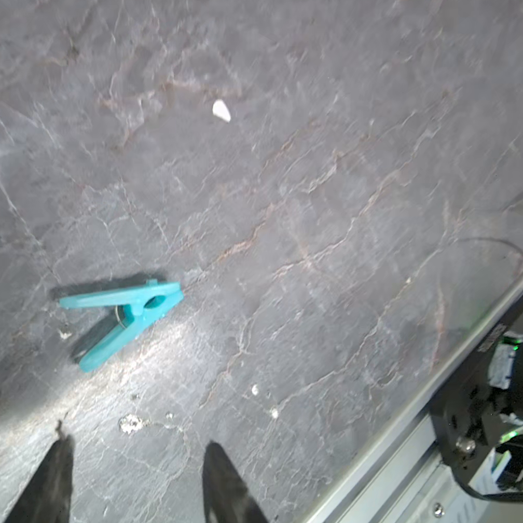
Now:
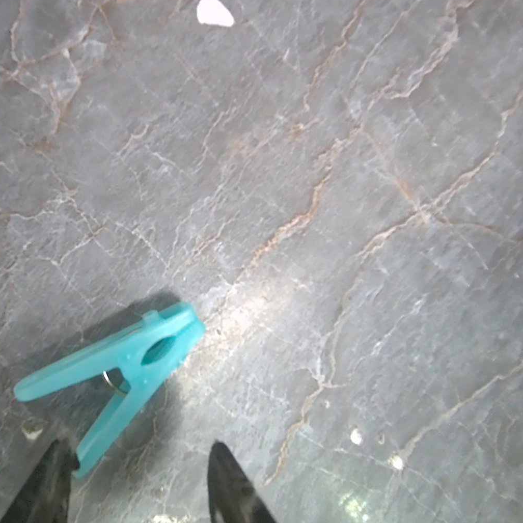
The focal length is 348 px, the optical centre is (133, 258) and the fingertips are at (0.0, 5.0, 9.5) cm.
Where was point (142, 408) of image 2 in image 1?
[136, 336]
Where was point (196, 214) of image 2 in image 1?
[191, 221]
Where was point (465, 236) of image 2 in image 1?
[326, 281]
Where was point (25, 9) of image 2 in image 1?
[122, 68]
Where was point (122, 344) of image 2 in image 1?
[134, 291]
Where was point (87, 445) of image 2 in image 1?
[97, 353]
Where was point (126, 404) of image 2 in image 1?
[128, 331]
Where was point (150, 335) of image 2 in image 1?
[151, 290]
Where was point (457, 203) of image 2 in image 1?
[325, 261]
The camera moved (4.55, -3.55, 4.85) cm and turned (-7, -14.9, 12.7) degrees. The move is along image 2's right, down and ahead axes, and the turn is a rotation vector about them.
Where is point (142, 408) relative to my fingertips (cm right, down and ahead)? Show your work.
Match in image 1: (136, 336)
Lens distortion: small
With the camera's turn undone = (136, 336) rotated by (7, 14.9, -12.7) degrees = (240, 282)
Shift in y = 282 - 408 = -126 px
Pixels from centre = 282 - 258 = 24 px
Depth = (focal length × move down - pixels from centre × move ahead) / shift = (348 × (-3.55) - 24 × 4.85) / (-126) = (-1235.4 - 116.4) / (-126) = -1351.8 / (-126) = 10.7 cm
Right of the camera ≈ 0.3 cm
Down from the camera ≈ 4.3 cm
From the fingertips = (right, down, depth) - fingertips = (0.3, 4.3, 10.7) - (0.0, 5.0, 9.5) = (0.3, -0.7, 1.2) cm
Is that point where the fingertips would close? maybe
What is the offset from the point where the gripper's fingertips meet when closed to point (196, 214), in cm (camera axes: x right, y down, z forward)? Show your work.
Match in image 1: (191, 221)
Lens distortion: small
With the camera's turn undone = (191, 221) rotated by (7, 14.9, -12.7) degrees = (277, 149)
Shift in x = 277 - 196 = 81 px
Pixels from centre = 277 - 133 = 144 px
Depth = (focal length × move right - pixels from centre × move ahead) / shift = (348 × 4.55 - 144 × 4.85) / 81 = (1583.4 - 698.4) / 81 = 885 / 81 = 10.9 cm
Right of the camera = (x - centre x) × depth / focal length = (196 - 133) × 10.9 / 348 = 2.0 cm
Down from the camera = (y - centre y) × depth / focal length = (214 - 258) × 10.9 / 348 = -1.4 cm
From the fingertips = (right, down, depth) - fingertips = (2.0, -1.4, 10.9) - (0.0, 5.0, 9.5) = (2.0, -6.4, 1.4) cm
Is that point where the fingertips would close? no
